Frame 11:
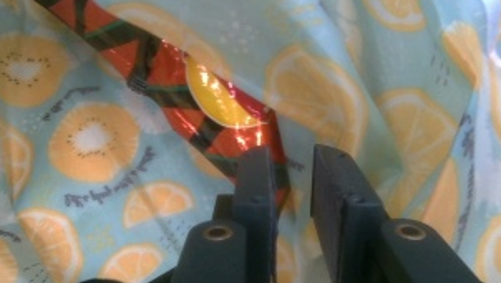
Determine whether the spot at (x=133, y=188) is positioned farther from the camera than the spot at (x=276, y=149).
Yes.

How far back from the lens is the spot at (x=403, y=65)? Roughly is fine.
11 centimetres.

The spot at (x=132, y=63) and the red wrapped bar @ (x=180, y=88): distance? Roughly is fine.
2 centimetres.

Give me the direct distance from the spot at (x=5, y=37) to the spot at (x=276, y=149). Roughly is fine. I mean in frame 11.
17 centimetres.

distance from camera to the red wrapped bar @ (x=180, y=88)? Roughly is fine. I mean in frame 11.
14 centimetres.

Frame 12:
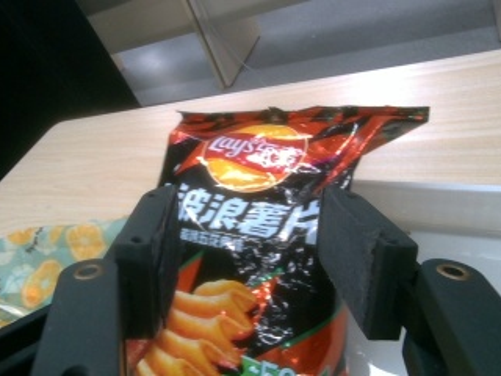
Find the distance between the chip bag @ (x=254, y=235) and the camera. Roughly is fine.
17 centimetres.

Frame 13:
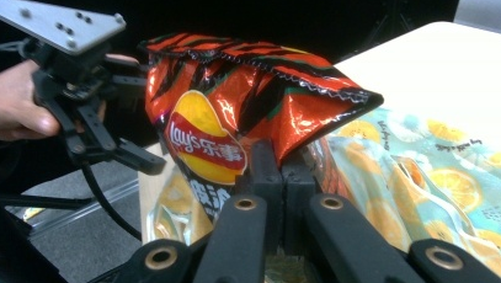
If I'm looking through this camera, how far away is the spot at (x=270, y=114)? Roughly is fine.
11 centimetres.

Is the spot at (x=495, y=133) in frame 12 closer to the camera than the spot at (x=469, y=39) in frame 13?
Yes.

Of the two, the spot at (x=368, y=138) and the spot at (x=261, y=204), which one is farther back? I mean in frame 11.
The spot at (x=368, y=138).

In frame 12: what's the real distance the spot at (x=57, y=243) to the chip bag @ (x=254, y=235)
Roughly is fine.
26 centimetres.

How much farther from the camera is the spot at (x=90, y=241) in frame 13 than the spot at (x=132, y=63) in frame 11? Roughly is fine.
100 centimetres.

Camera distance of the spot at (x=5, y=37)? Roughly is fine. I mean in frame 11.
20 centimetres.

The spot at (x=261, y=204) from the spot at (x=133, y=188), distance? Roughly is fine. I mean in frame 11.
11 centimetres.

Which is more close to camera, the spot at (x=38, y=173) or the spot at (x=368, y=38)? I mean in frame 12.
The spot at (x=38, y=173).

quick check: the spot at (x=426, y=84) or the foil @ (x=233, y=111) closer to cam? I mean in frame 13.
The foil @ (x=233, y=111).

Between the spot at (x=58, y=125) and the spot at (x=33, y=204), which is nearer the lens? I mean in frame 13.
The spot at (x=58, y=125).

